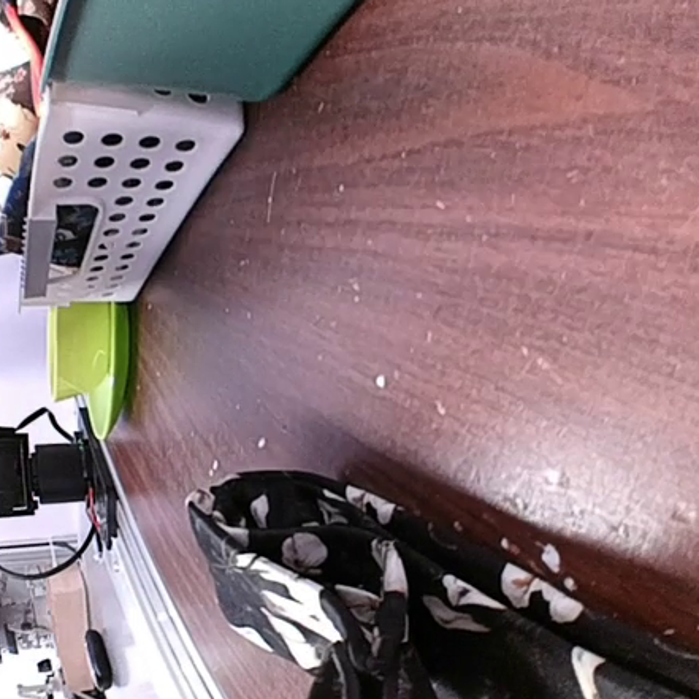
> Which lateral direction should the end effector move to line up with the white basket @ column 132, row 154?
left
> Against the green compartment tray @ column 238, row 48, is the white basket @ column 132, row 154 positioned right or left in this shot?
left
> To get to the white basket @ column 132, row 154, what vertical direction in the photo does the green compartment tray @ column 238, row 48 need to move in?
down
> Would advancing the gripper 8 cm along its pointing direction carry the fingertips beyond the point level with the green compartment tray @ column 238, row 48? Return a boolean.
false
